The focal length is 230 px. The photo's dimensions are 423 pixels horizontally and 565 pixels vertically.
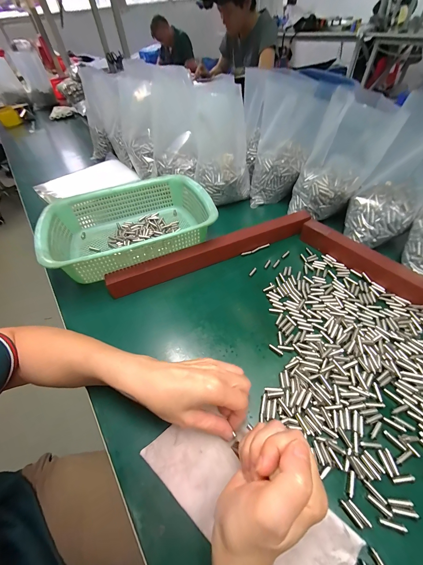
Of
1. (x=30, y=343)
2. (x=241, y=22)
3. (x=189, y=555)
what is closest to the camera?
(x=189, y=555)

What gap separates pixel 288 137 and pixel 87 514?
0.71 metres

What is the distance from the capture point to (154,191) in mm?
520

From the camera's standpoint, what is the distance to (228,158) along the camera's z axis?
53.0cm

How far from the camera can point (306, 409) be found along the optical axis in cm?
26.1

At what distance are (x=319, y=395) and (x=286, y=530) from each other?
15.8cm

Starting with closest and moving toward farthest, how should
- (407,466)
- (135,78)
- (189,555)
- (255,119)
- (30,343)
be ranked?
(189,555) → (407,466) → (30,343) → (255,119) → (135,78)

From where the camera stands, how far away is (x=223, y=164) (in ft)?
1.70

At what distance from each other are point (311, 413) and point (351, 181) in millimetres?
413

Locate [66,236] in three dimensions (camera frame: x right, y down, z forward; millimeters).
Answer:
(-294, -93, 462)

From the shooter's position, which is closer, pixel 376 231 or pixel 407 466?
pixel 407 466

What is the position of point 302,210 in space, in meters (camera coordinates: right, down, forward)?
(0.189, -0.148, 0.474)

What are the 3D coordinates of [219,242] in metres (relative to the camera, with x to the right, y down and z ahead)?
(0.014, -0.073, 0.414)

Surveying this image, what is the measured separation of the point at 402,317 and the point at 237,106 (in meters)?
0.52

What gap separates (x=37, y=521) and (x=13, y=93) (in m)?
1.80

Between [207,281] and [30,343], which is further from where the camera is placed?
[207,281]

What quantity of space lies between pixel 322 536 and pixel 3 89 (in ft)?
6.52

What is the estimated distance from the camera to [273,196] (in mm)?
548

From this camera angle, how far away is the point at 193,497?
0.717 ft

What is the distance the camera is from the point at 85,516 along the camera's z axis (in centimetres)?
31.6

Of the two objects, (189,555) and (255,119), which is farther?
(255,119)

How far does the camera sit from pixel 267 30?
1.15 m

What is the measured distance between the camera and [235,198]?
21.77 inches
